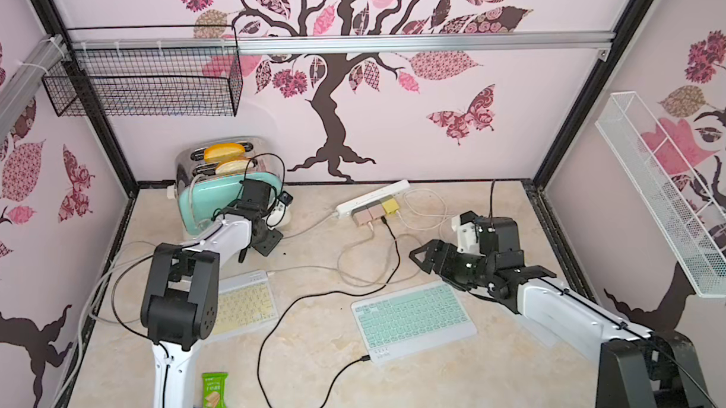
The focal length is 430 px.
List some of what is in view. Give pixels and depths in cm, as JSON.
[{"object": "pink charger adapter", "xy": [364, 217], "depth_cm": 113.1}, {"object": "white power strip", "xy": [344, 211], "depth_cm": 113.0}, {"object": "black charging cable", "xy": [389, 229], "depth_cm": 113.0}, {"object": "yellow bread slice", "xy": [222, 152], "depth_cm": 103.1}, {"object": "green snack packet", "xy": [215, 386], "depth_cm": 86.0}, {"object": "white wire shelf basket", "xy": [716, 259], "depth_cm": 67.5}]
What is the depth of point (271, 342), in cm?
93.2
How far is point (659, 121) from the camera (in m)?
0.849
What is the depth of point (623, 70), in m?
0.959
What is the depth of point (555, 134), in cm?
115.0
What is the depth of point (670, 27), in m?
0.883
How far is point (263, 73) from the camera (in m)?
1.027
